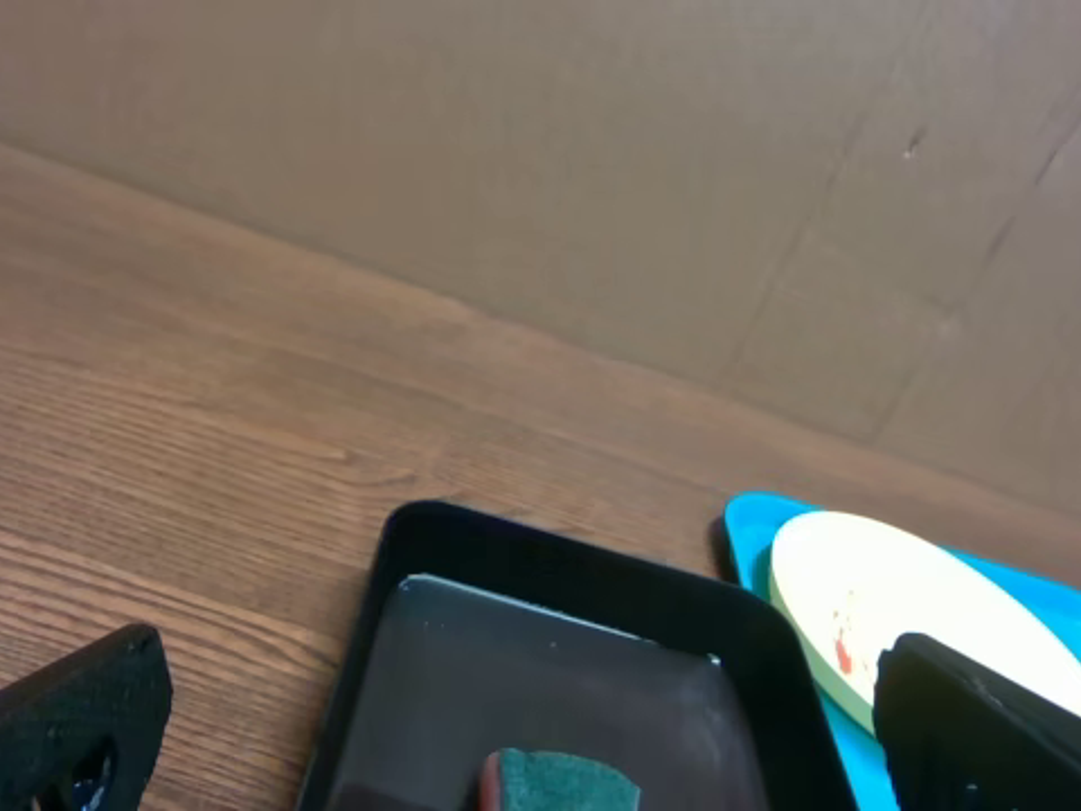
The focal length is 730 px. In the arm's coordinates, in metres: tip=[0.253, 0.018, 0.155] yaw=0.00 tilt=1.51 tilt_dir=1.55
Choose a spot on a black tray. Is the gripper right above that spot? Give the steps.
Black tray: at (568, 598)
Spot straight below the gripper: below the picture
Error right in the picture ≈ 0.073 m
Error up in the picture ≈ 0.182 m
Picture right, in the arm's axes = (cos(yaw), sin(yaw)) = (cos(0.00), sin(0.00)) = (1.000, 0.000)
Picture up, in the arm's axes = (-sin(yaw), cos(yaw)) = (0.000, 1.000)
Move = error right × picture right + error up × picture up = 0.073 × (1.000, 0.000) + 0.182 × (0.000, 1.000) = (0.073, 0.182) m
New position = tip + move = (0.253, 0.018) + (0.073, 0.182) = (0.326, 0.200) m
Length of the move = √(0.073² + 0.182²) = 0.196 m
Lined up (within 0.02 m)? 0.196 ≥ 0.02, so no
